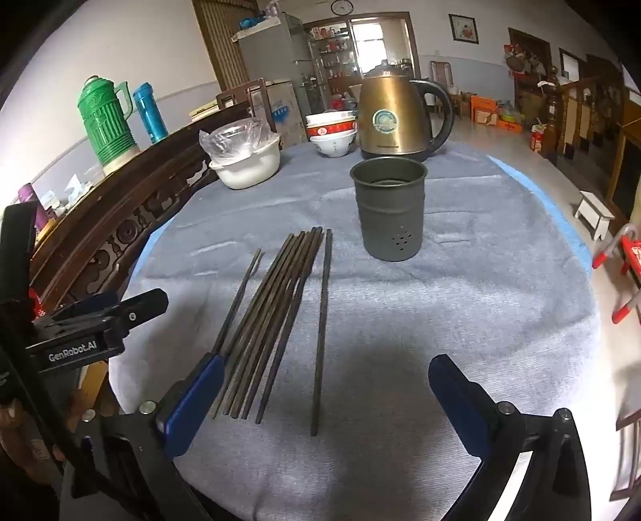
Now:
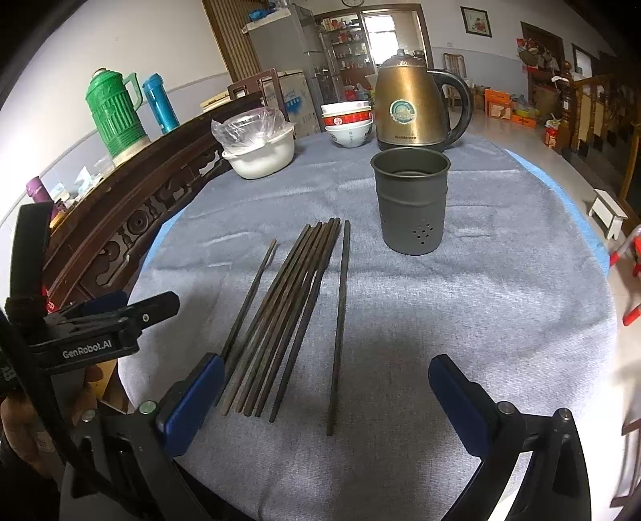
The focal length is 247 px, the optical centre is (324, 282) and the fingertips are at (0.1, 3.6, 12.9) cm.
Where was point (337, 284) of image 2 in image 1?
[319, 291]
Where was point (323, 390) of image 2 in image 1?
[307, 392]
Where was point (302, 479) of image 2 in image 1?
[289, 479]
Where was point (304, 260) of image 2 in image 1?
[287, 268]
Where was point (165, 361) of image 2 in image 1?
[154, 367]
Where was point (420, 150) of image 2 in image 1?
[398, 159]
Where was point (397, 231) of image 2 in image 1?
[376, 238]
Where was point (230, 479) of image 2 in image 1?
[219, 480]
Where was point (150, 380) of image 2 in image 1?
[140, 386]
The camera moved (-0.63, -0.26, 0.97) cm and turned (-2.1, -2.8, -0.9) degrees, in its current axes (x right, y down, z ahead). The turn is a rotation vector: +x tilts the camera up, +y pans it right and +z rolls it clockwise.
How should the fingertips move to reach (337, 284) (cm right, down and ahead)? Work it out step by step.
Match in image 1: (319, 291)
Lens distortion: small
Without the rotation = (319, 291) rotated by (2.1, 2.8, 0.9) degrees = (331, 282)
Parallax in x = 331 - 337 = -6 px, too small to triangulate
Depth by eye ≈ 26.4 cm
Right of the camera = (x - centre x) × depth / focal length = (337 - 324) × 26.4 / 247 = 1.4 cm
Down from the camera = (y - centre y) × depth / focal length = (284 - 282) × 26.4 / 247 = 0.2 cm
From the fingertips = (right, down, depth) - fingertips = (1.4, 0.2, 26.4) - (0.1, 3.6, 12.9) = (1.3, -3.4, 13.5) cm
Would closing now pinch that exact spot? no
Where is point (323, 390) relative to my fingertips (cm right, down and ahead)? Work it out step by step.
Match in image 1: (307, 392)
Lens distortion: small
Without the rotation = (307, 392) rotated by (2.1, 2.8, 0.9) degrees = (318, 381)
Parallax in y = 381 - 390 = -9 px, too small to triangulate
Depth by eye ≈ 19.4 cm
Right of the camera ≈ 0.0 cm
Down from the camera ≈ 9.0 cm
From the fingertips = (right, down, depth) - fingertips = (0.0, 9.0, 19.4) - (0.1, 3.6, 12.9) = (-0.1, 5.4, 6.5) cm
Would closing now pinch that exact spot? no
